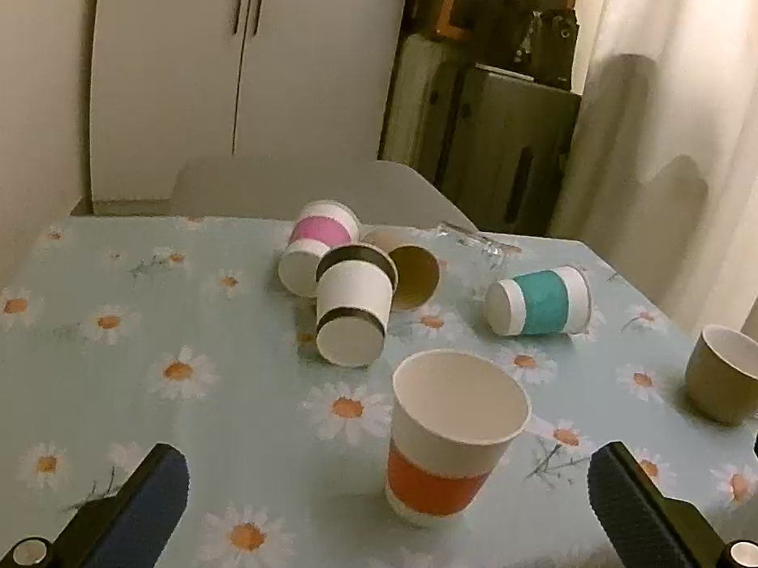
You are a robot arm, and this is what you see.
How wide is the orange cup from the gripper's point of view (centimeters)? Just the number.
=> 6.2
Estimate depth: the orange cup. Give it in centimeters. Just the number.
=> 23.1
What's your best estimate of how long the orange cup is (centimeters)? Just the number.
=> 9.6
